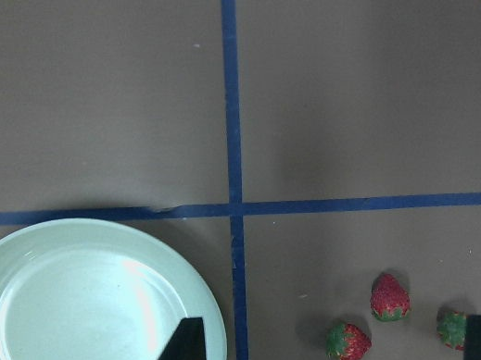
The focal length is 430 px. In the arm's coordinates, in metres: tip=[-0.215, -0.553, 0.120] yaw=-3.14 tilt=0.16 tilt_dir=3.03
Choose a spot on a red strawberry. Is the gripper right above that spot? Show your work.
Red strawberry: at (348, 342)
Spot straight below the gripper: (291, 232)
Gap right in the image ≈ 0.037 m
Gap up in the image ≈ -0.080 m
Image right, in the arm's axes = (cos(yaw), sin(yaw)) = (cos(-3.14), sin(-3.14)) = (-1.000, -0.002)
Image up, in the arm's axes = (-sin(yaw), cos(yaw)) = (0.002, -1.000)
Move = gap right × image right + gap up × image up = 0.037 × (-1.000, -0.002) + (-0.080) × (0.002, -1.000) = (-0.037, 0.080) m
Target = tip + move = (-0.215, -0.553) + (-0.037, 0.080) = (-0.252, -0.473) m
Distance to move = √((-0.037)² + 0.080²) = 0.088 m
Lined up (within 0.02 m)? 0.088 ≥ 0.02, so no
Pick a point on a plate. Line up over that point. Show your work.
Plate: at (96, 293)
Spot straight below the gripper: (291, 232)
Gap right in the image ≈ -0.129 m
Gap up in the image ≈ -0.034 m
Image right, in the arm's axes = (cos(yaw), sin(yaw)) = (cos(-3.14), sin(-3.14)) = (-1.000, -0.002)
Image up, in the arm's axes = (-sin(yaw), cos(yaw)) = (0.002, -1.000)
Move = gap right × image right + gap up × image up = -0.129 × (-1.000, -0.002) + (-0.034) × (0.002, -1.000) = (0.129, 0.034) m
Target = tip + move = (-0.215, -0.553) + (0.129, 0.034) = (-0.086, -0.519) m
Distance to move = √(0.129² + 0.034²) = 0.133 m
Lined up before the move (within 0.02 m)? 0.133 ≥ 0.02, so no
